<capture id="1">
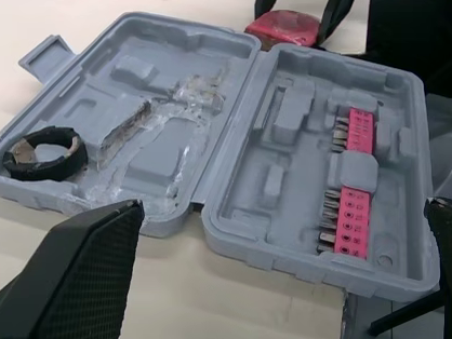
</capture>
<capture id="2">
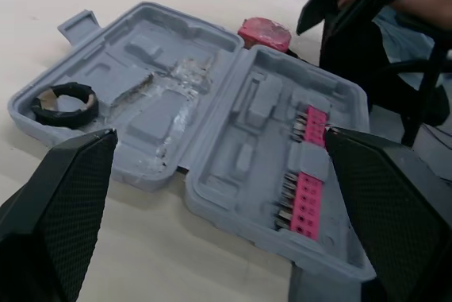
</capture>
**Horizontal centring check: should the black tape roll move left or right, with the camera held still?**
right

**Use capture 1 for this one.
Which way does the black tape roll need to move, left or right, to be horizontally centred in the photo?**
right

